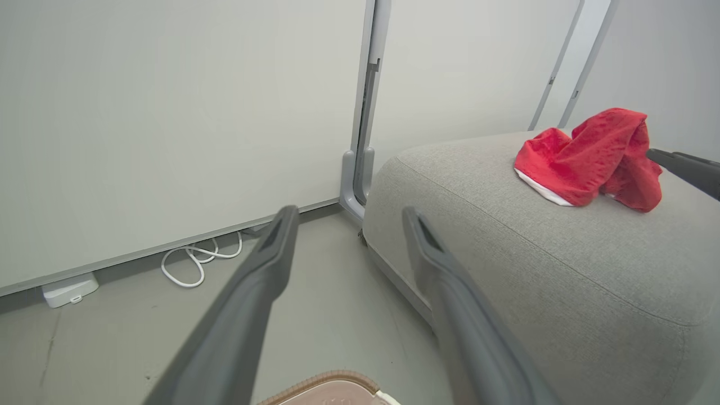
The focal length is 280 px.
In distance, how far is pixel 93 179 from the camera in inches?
20.04

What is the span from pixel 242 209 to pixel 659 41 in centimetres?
162.9

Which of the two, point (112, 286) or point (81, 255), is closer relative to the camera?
point (81, 255)

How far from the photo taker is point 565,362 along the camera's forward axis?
32.2cm

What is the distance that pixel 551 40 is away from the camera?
1.163m

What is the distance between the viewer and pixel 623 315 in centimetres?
28.8

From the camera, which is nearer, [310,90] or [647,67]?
[310,90]

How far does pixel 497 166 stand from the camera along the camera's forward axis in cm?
51.9

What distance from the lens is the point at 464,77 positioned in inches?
38.48

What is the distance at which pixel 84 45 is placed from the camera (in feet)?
1.364

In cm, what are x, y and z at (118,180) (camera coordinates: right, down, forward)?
(-48.7, -3.1, 53.5)

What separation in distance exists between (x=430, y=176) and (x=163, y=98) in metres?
0.535

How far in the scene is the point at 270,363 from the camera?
51.7cm

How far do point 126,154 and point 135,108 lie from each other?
9.6 cm

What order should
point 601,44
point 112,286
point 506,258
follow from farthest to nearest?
point 601,44 > point 112,286 > point 506,258

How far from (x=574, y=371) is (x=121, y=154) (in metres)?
0.805

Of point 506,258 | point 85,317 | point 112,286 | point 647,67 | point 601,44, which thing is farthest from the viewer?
point 601,44

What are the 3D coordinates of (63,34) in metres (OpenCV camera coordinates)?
(-0.467, -0.256, 0.395)

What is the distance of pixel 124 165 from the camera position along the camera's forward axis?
0.528 m

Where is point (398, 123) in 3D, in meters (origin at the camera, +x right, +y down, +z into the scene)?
(0.129, -0.241, 0.917)

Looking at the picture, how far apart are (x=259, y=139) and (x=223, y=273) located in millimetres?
353

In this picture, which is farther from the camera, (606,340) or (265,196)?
(265,196)

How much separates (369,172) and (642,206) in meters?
0.680
